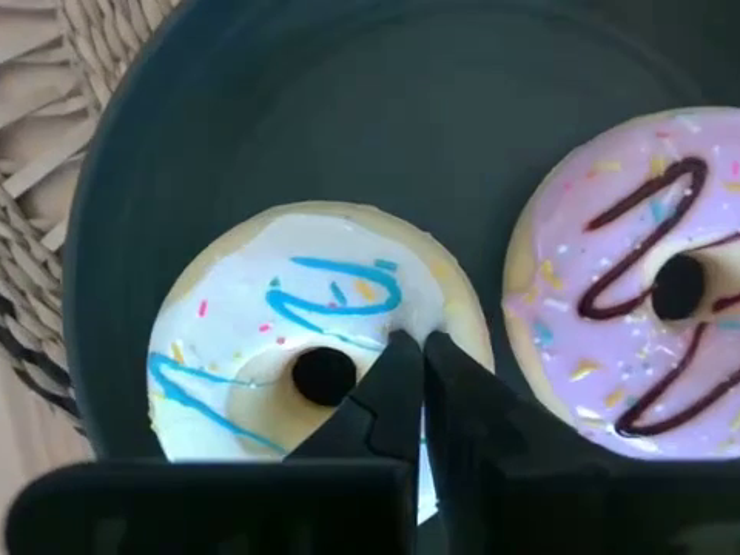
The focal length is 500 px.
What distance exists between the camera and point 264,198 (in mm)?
132

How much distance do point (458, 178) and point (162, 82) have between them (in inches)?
2.91

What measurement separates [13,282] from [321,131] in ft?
0.330

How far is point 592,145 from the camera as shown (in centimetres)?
10.9

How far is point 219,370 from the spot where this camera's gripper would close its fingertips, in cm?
4.6

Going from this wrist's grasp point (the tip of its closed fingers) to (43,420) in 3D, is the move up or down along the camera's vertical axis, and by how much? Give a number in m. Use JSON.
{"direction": "down", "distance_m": 0.025}

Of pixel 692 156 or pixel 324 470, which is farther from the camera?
pixel 692 156

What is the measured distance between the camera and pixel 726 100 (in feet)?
0.397

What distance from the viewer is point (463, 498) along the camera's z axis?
7.9 cm

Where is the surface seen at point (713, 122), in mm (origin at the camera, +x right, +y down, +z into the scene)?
(71, -32, 101)

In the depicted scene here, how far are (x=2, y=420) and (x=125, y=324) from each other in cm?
7.3

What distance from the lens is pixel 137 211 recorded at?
0.121 m

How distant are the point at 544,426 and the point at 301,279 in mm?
60

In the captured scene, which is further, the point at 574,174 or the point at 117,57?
the point at 117,57

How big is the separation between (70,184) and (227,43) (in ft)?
0.218

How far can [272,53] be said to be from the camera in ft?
0.391

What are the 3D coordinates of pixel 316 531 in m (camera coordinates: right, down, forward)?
(-0.004, 0.018, 0.036)

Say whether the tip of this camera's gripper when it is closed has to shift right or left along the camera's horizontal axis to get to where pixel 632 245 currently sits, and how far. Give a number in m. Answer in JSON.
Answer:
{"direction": "right", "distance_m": 0.042}

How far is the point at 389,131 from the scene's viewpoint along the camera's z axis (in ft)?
0.421

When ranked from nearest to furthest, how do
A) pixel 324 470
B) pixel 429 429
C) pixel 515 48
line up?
pixel 324 470 → pixel 429 429 → pixel 515 48

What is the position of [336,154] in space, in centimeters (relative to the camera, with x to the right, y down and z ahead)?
(-0.8, -3.2, 13.0)

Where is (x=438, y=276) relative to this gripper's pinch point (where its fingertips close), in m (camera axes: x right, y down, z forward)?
(0.002, -0.019, 0.000)

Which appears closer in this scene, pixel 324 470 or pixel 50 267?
pixel 324 470

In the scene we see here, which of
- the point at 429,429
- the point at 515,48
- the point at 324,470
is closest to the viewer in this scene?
the point at 324,470

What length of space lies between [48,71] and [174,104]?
53 millimetres

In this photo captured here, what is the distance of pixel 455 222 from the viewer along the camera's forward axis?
5.19 inches

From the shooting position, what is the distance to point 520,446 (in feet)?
0.200
